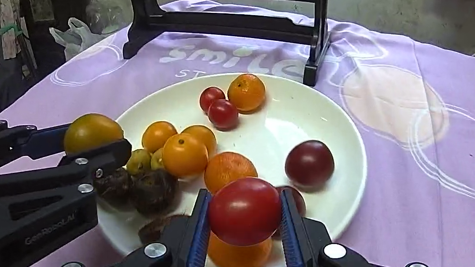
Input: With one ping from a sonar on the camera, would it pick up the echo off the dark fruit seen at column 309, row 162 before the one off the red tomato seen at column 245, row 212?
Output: no
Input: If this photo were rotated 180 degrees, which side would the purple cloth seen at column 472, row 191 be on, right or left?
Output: left
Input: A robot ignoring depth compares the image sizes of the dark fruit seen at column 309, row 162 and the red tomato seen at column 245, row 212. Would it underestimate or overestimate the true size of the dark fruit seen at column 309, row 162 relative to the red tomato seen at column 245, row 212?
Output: underestimate
